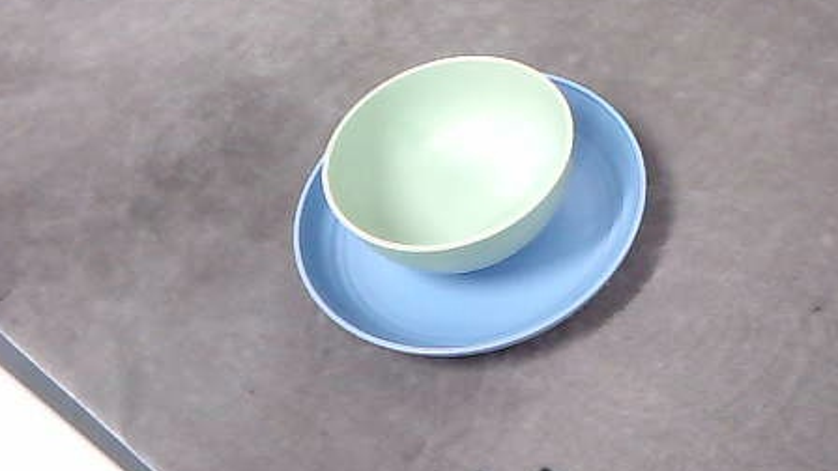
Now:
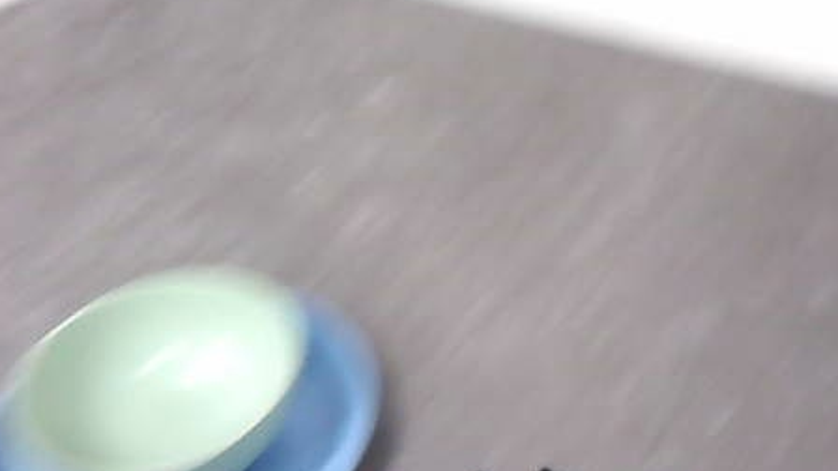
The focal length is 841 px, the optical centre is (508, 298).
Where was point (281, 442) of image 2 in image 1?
[563, 216]
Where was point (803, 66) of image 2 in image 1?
out of view
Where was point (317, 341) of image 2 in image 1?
[590, 114]
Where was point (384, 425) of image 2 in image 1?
[659, 200]
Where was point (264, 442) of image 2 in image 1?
[550, 213]
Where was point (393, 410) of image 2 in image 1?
[669, 184]
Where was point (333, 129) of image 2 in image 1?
out of view
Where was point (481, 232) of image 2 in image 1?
out of view
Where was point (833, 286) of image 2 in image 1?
out of view
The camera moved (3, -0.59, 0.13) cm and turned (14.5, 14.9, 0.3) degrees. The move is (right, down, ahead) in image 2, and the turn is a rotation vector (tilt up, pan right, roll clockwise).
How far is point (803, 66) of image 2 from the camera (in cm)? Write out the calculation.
In image 1: out of view, so can't triangulate
Depth by eye ~ 75.4 cm
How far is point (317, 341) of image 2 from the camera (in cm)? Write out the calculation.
In image 1: (590, 114)
Lens distortion: small
Without the rotation = (590, 114) rotated by (-14.5, -14.9, -0.3) degrees = (369, 330)
Shift in x = 369 - 317 = 52 px
Pixels from centre = 369 - 508 = -139 px
Depth = (focal length * move right - pixels from centre * move ahead) / shift = (841 * 3 - (-139) * 0.13) / 52 = (2523 - (-18.07)) / 52 = 2541.07 / 52 = 48.9 cm
